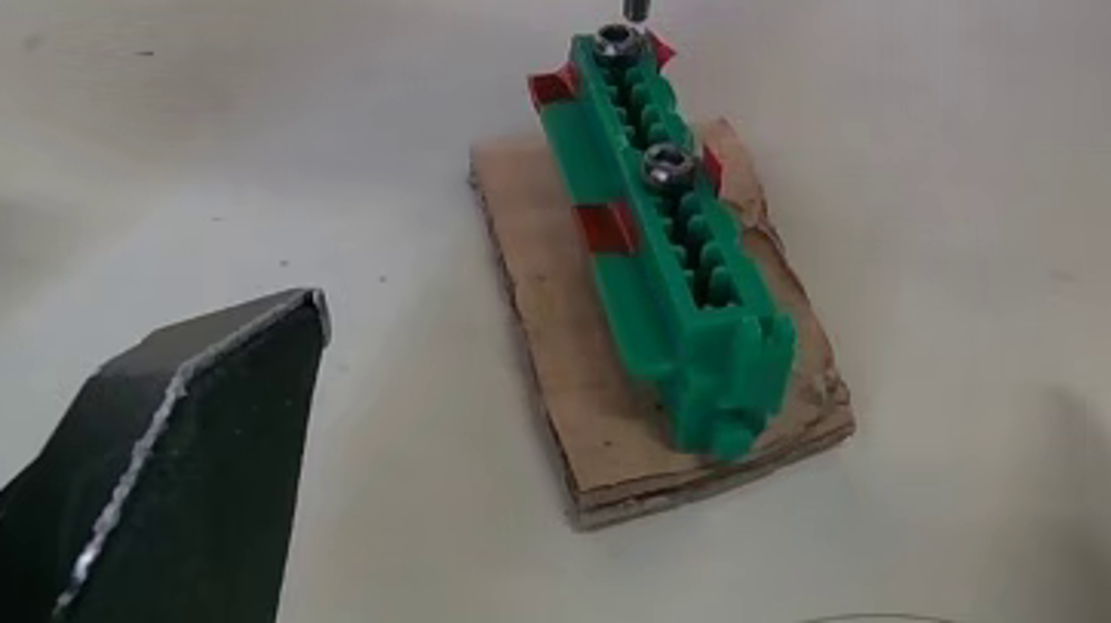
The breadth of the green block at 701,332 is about 0.013 m.
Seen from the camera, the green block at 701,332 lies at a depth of 0.100 m.
